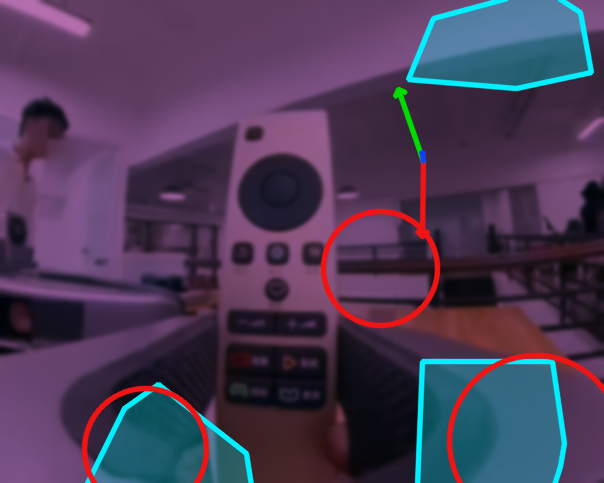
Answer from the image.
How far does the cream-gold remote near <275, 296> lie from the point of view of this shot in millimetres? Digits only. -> 107
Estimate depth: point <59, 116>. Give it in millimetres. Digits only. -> 1064
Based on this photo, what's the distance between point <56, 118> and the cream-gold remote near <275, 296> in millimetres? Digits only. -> 1794
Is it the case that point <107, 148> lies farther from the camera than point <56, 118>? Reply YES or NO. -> YES.
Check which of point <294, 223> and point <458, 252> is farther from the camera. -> point <458, 252>
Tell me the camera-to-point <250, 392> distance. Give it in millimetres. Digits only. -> 110
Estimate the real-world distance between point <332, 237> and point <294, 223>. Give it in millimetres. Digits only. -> 16
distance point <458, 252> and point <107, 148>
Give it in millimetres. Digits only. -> 7453
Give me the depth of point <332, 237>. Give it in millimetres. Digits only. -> 109
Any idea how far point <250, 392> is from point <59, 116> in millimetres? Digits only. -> 1806
